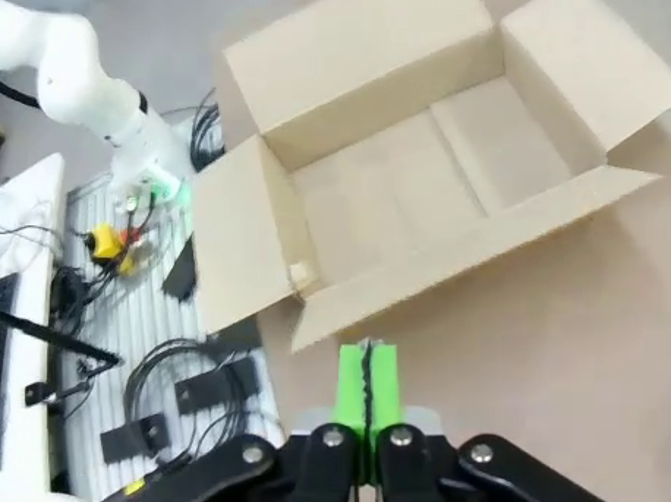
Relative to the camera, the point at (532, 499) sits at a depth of 0.09m.
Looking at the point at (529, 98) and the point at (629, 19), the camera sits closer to the point at (529, 98).
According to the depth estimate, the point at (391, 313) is 0.61m from the camera.
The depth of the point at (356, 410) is 0.12m.
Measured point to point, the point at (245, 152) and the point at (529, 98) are 0.38m apart.
